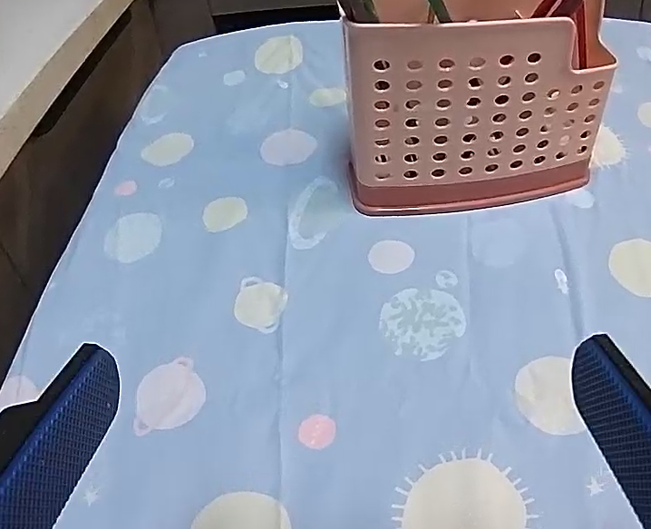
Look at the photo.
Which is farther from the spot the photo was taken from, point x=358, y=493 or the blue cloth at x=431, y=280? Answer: The blue cloth at x=431, y=280
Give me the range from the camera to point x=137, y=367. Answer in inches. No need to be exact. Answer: 13 in
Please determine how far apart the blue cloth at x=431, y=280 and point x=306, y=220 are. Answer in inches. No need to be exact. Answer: 4 in
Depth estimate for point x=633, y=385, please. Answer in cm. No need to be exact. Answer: 9 cm
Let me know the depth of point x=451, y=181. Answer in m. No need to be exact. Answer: 0.37 m
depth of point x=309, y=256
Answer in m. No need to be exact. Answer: 0.37 m
